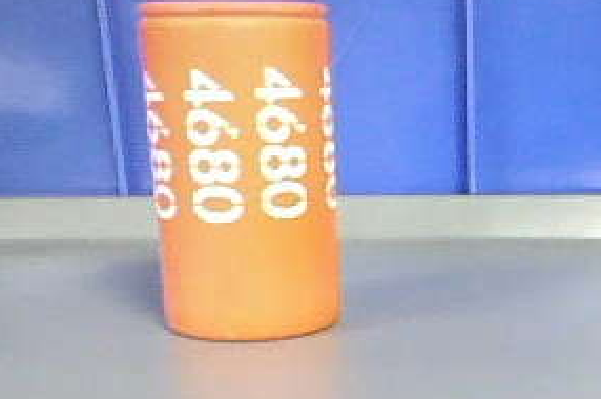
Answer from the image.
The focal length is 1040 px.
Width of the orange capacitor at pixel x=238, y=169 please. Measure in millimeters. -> 44 mm
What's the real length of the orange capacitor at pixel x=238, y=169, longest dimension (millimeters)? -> 79 mm
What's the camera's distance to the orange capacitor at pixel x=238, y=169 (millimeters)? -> 246 mm
